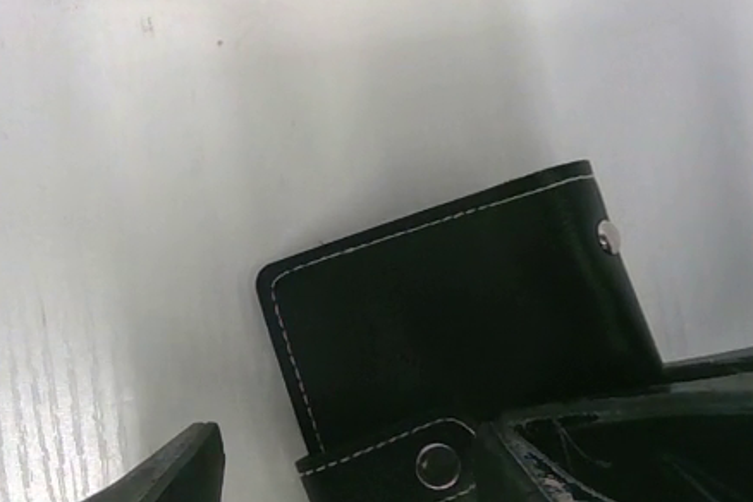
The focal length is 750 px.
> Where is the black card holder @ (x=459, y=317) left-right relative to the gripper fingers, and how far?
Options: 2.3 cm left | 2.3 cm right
2.3 cm right
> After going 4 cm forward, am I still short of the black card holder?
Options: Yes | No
No
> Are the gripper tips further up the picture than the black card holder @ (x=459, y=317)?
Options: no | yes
no
